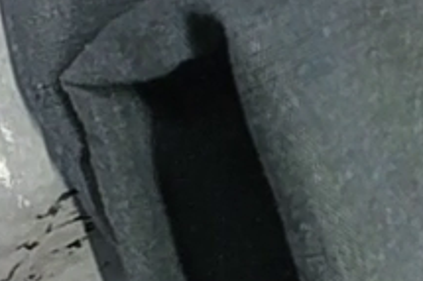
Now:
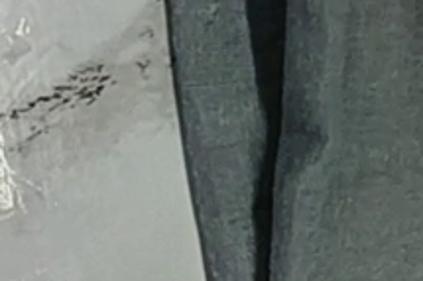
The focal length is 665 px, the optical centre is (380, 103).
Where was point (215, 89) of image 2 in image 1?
out of view
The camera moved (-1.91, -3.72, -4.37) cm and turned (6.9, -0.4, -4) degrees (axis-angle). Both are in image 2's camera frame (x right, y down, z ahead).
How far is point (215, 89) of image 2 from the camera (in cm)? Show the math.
Same point in image 1: out of view, so can't triangulate
Depth ≈ 12.9 cm
